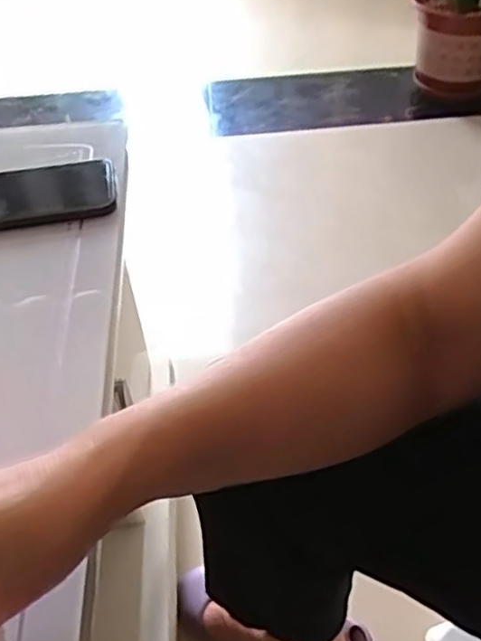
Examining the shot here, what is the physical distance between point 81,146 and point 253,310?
87.6cm

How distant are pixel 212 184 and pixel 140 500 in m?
1.307

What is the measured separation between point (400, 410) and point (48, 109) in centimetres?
164.1

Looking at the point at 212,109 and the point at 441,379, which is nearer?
the point at 441,379

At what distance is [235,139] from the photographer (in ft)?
5.480

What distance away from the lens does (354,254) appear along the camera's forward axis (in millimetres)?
1636

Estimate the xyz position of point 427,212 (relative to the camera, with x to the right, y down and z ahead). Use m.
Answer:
(0.482, -0.276, 1.703)

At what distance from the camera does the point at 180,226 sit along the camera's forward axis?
5.190 ft

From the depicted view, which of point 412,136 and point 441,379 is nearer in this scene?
point 441,379

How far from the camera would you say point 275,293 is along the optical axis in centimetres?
153.2

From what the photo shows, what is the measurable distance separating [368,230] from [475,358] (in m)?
1.318

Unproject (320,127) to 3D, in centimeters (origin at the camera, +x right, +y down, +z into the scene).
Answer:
(20.0, -47.8, 166.5)

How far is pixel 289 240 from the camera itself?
1.528m

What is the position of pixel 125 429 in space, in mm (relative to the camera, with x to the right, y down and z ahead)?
(-55, 53, 318)

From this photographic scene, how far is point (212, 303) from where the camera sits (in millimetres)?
1640

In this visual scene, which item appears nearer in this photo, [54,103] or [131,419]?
[131,419]

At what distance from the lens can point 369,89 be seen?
1.773m

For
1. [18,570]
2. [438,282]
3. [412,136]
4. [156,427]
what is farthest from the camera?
[412,136]

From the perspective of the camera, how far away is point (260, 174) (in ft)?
5.108

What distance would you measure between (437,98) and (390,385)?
4.897 feet

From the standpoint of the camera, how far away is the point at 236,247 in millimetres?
1594

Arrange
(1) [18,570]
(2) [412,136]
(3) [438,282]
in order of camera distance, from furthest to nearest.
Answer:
(2) [412,136]
(3) [438,282]
(1) [18,570]

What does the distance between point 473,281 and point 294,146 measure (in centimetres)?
132.8
